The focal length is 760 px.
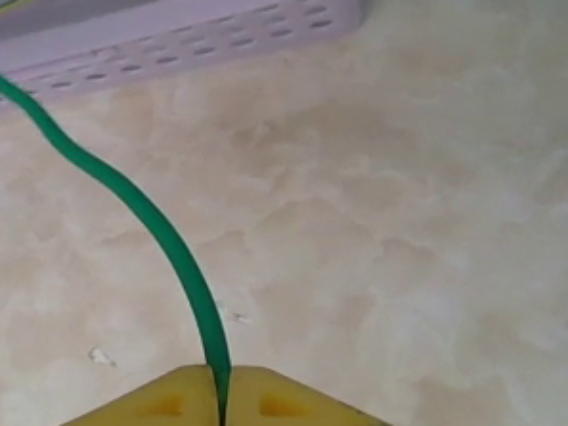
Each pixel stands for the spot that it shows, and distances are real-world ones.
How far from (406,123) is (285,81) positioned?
49mm

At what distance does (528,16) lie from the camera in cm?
28.2

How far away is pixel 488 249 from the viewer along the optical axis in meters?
0.275

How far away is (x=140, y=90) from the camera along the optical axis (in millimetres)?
306

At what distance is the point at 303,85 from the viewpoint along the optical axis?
0.293m

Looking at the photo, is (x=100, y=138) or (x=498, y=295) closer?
(x=498, y=295)

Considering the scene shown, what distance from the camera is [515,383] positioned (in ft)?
0.881

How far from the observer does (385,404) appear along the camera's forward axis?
275 millimetres

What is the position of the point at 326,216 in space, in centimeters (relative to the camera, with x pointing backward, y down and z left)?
(-28.6, 0.1, -1.5)

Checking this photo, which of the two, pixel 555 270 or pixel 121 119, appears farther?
pixel 121 119

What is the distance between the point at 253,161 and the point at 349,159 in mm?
37

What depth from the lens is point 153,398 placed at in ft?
0.274

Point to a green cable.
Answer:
(211, 356)

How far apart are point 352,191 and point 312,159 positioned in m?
0.020

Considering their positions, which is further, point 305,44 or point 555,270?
point 305,44

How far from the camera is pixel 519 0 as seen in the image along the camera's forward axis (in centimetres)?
28.3

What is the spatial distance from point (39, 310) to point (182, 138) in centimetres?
9.0

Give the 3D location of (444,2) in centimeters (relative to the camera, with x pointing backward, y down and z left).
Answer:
(-28.8, -8.1, -6.2)
